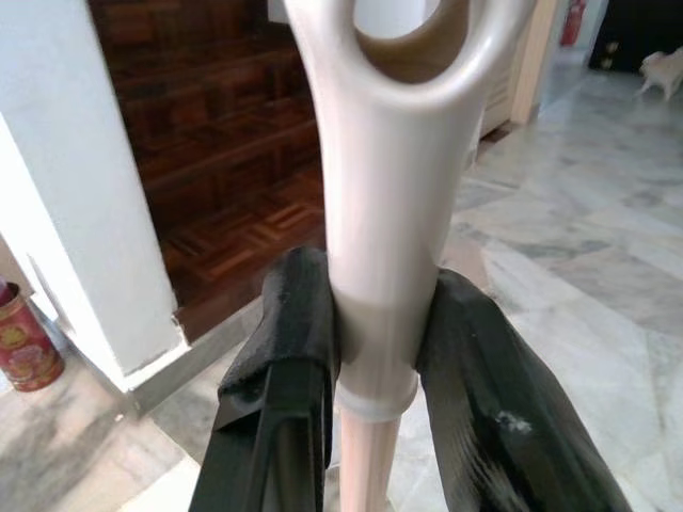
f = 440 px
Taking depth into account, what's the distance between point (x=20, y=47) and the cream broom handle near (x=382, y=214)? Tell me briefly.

Roughly 671mm in a straight line.

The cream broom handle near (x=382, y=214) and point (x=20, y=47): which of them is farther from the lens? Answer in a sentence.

I'd go with point (x=20, y=47).

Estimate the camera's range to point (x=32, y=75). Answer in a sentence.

Its depth is about 561mm.

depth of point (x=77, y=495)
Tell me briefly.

780mm from the camera.

